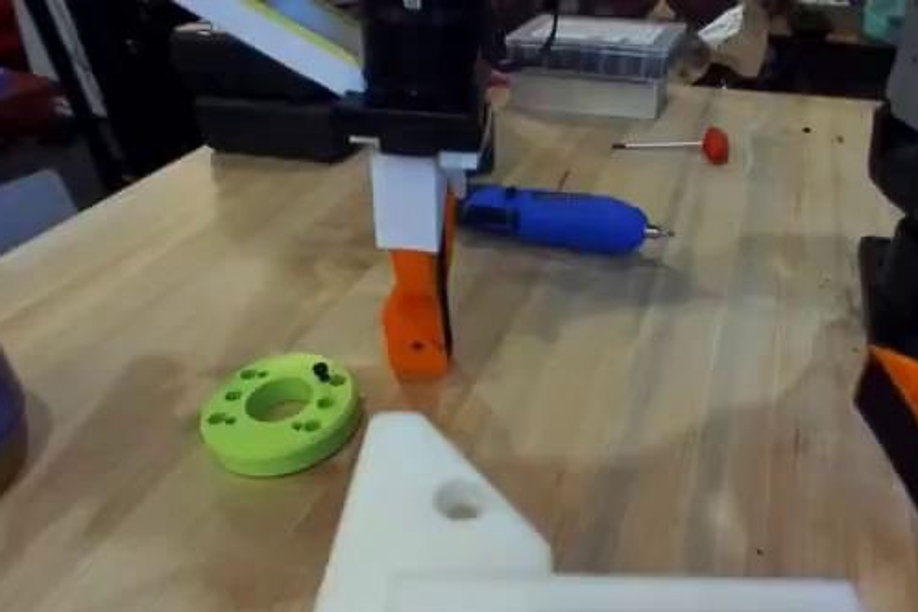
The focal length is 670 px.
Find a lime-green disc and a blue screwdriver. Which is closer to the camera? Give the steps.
Lime-green disc: pixel (281, 415), depth ≈ 40.9 cm
Blue screwdriver: pixel (584, 222), depth ≈ 53.7 cm
Compare the depths: 40.9 < 53.7
Closer: lime-green disc
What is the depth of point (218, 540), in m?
0.340
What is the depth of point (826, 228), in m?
0.596
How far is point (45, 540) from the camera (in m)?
0.341
